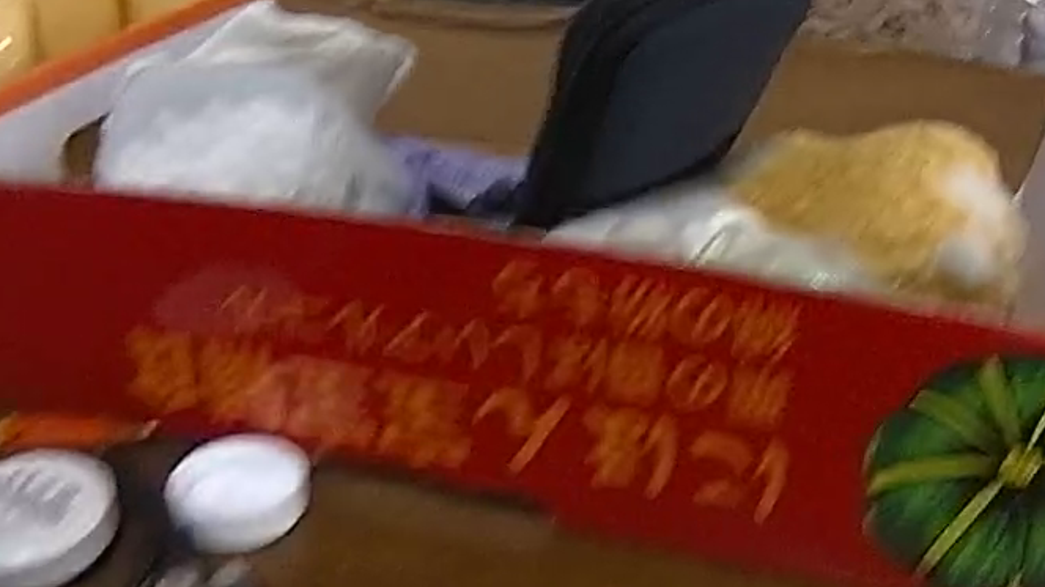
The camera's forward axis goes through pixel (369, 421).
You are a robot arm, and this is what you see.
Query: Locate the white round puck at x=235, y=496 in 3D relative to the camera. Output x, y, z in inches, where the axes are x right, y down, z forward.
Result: (-1.0, 0.3, 10.2)
